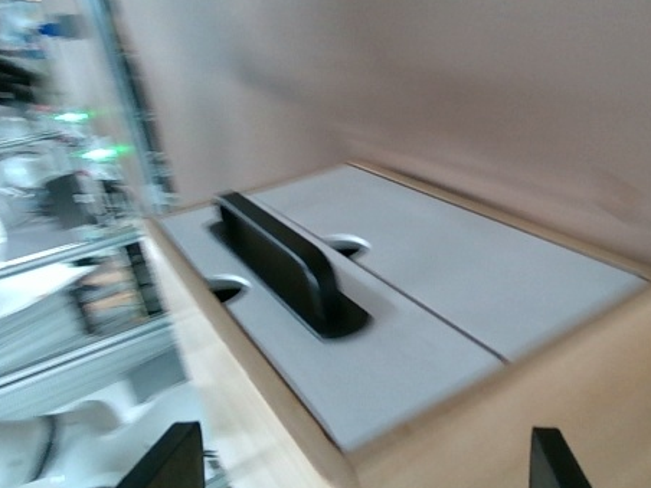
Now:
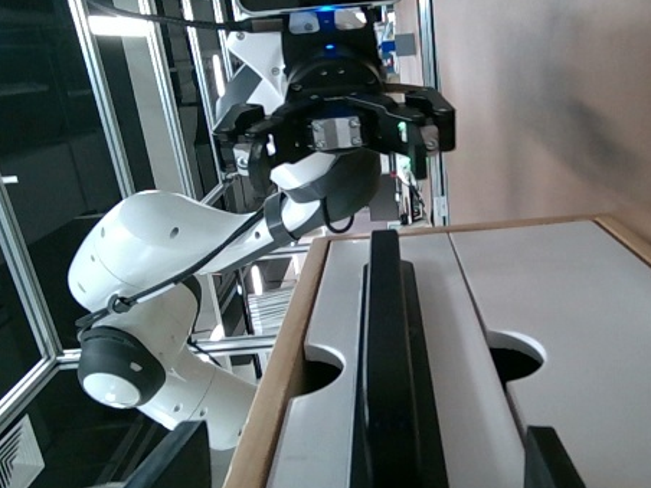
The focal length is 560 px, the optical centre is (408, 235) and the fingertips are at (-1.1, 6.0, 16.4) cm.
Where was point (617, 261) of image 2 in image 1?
[377, 184]
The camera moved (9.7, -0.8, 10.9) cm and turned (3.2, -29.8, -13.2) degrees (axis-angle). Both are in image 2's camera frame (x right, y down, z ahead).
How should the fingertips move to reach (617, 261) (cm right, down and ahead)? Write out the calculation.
Same point in image 1: (377, 184)
Lens distortion: small
Without the rotation = (377, 184) rotated by (-3.2, 29.8, 13.2) degrees = (696, 242)
Disparity in x = 696 - 617 = 79 px
Pixels from centre = 696 - 408 = 288 px
Depth = (focal length × move right - pixels from centre × move ahead) / disparity = (560 × 9.7 - 288 × 10.9) / 79 = (5432 - 3139.2) / 79 = 2292.8 / 79 = 29.0 cm
Right of the camera = (x - centre x) × depth / focal length = (617 - 408) × 29.0 / 560 = 10.8 cm
Down from the camera = (y - centre y) × depth / focal length = (261 - 235) × 29.0 / 560 = 1.3 cm
Offset = (right, down, depth) - fingertips = (10.8, 1.3, 29.0) - (-1.1, 6.0, 16.4) = (11.9, -4.7, 12.6) cm
Between the fingers? no
